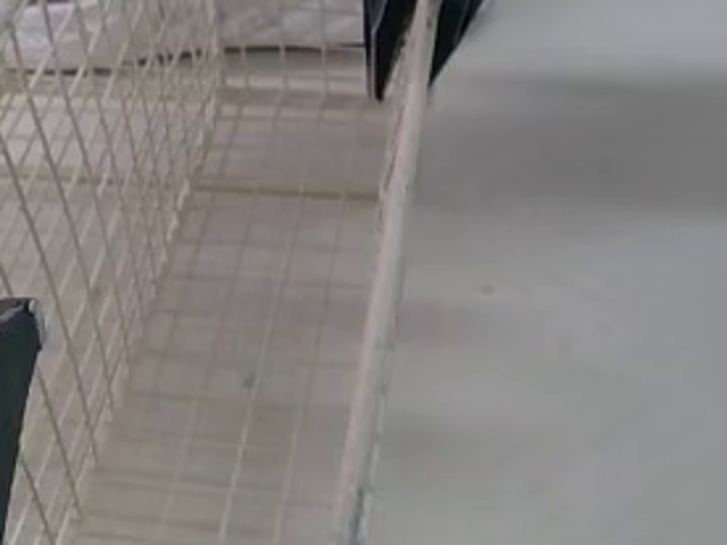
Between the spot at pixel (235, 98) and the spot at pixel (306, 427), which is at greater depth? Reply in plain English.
Depth comparison of the spot at pixel (235, 98) and the spot at pixel (306, 427): the farther is the spot at pixel (235, 98).
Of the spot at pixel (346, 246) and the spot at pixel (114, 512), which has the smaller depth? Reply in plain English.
From the camera's viewpoint, the closer of the spot at pixel (346, 246) and the spot at pixel (114, 512) is the spot at pixel (114, 512).
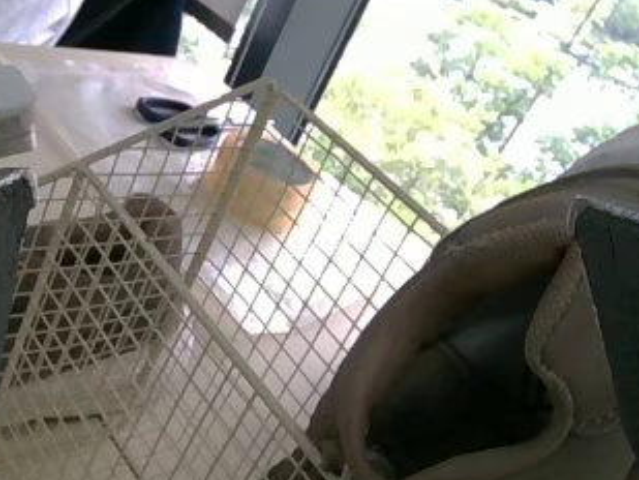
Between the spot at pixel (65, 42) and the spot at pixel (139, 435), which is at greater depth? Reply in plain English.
Depth comparison of the spot at pixel (65, 42) and the spot at pixel (139, 435): the farther is the spot at pixel (65, 42).
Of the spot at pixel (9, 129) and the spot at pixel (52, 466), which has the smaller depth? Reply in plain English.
From the camera's viewpoint, the closer of the spot at pixel (9, 129) and the spot at pixel (52, 466) is the spot at pixel (9, 129).
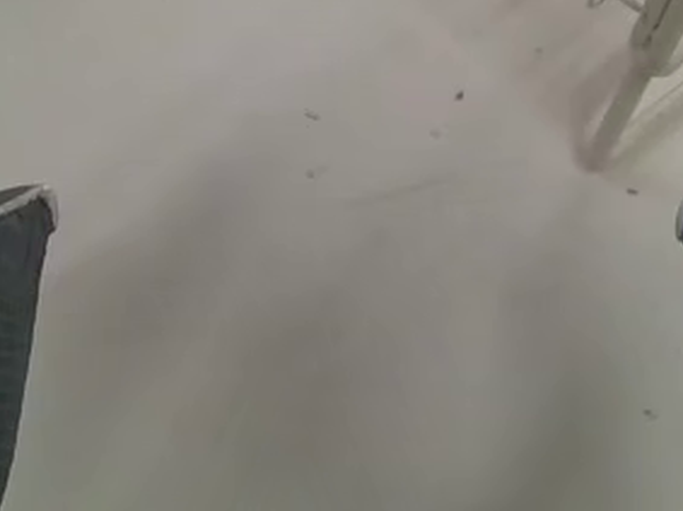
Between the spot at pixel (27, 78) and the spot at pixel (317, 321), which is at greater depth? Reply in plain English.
Depth comparison of the spot at pixel (27, 78) and the spot at pixel (317, 321): the farther is the spot at pixel (27, 78).
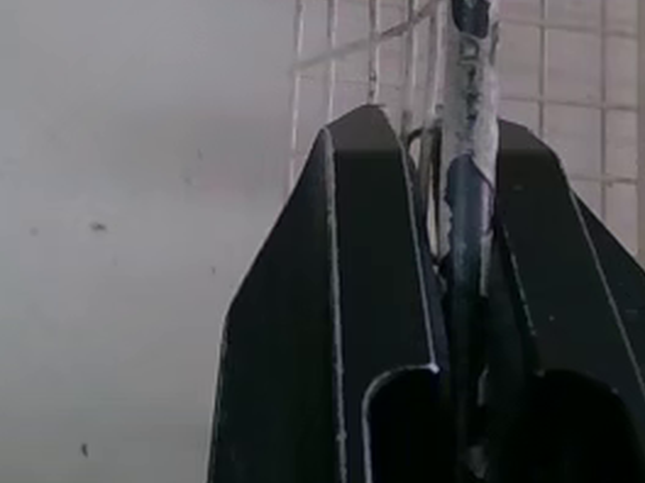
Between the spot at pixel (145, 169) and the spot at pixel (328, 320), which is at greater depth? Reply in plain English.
Depth comparison of the spot at pixel (145, 169) and the spot at pixel (328, 320): the farther is the spot at pixel (145, 169).
